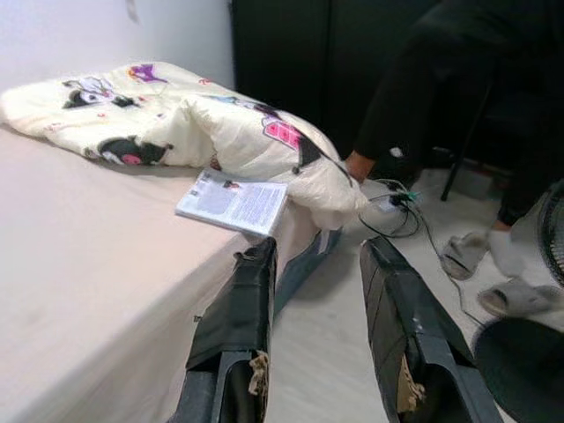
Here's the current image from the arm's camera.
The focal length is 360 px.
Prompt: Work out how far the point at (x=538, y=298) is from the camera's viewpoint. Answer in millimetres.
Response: 1039 mm.

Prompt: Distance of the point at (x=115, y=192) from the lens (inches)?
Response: 29.7 in.

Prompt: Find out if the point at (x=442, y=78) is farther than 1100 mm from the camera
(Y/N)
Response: N.

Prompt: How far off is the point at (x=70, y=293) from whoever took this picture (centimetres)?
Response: 55.0 cm.

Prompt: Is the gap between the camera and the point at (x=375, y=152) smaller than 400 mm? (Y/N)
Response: N.

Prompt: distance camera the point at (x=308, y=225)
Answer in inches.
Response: 34.3 in.

